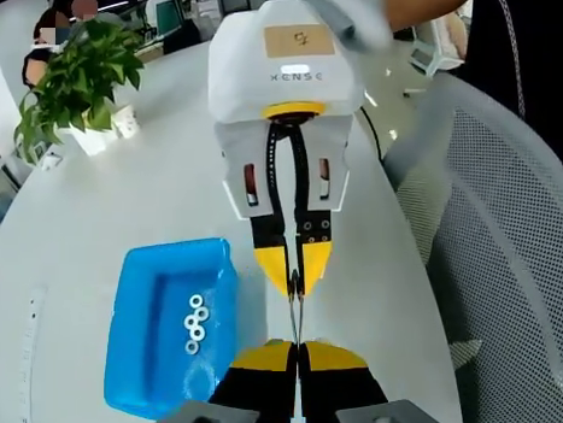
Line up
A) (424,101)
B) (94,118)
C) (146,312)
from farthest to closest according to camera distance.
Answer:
1. (94,118)
2. (424,101)
3. (146,312)

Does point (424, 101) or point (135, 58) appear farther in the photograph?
point (135, 58)

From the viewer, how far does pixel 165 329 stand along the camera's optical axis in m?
0.227

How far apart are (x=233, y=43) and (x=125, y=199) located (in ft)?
1.273

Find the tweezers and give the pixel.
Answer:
[294, 315]

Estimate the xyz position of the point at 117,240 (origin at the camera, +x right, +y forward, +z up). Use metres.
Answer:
(-0.246, 0.323, -0.039)

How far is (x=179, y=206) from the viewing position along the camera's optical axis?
0.345 m

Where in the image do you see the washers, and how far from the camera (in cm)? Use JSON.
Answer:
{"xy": [197, 322], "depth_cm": 22.7}

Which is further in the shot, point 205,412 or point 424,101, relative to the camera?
point 424,101

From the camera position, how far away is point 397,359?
7.12 inches

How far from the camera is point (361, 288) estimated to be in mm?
233

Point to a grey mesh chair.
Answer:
(521, 299)

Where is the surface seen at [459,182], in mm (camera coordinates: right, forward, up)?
(213, 250, 38)

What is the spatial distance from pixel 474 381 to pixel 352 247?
0.663ft

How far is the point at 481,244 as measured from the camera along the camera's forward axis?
21.0 cm

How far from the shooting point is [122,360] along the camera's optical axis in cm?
17.5

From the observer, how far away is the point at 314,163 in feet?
0.515

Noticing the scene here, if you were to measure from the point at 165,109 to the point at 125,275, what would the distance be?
54.5cm

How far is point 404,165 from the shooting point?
333 millimetres

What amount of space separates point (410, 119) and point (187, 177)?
1.123 ft

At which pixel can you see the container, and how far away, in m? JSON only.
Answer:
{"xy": [153, 340], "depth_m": 0.219}
